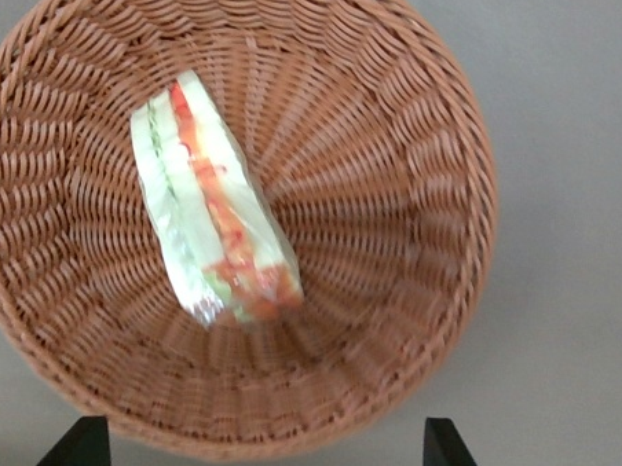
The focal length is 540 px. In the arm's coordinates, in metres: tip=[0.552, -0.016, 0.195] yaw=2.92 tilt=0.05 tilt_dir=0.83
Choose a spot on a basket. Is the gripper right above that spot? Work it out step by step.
Basket: pixel (344, 99)
Going straight down, the gripper lands at: (297, 275)
Gap right in the picture ≈ 0.031 m
Gap up in the picture ≈ 0.108 m
Picture right, in the arm's axes = (cos(yaw), sin(yaw)) = (cos(2.92), sin(2.92)) = (-0.976, 0.220)
Picture up, in the arm's axes = (-sin(yaw), cos(yaw)) = (-0.220, -0.976)
Move = gap right × picture right + gap up × picture up = 0.031 × (-0.976, 0.220) + 0.108 × (-0.220, -0.976) = (-0.054, -0.099) m
Target = tip + move = (0.552, -0.016) + (-0.054, -0.099) = (0.498, -0.115) m
Distance to move = √((-0.054)² + (-0.099)²) = 0.113 m
Lined up (within 0.02 m)? 0.113 ≥ 0.02, so no
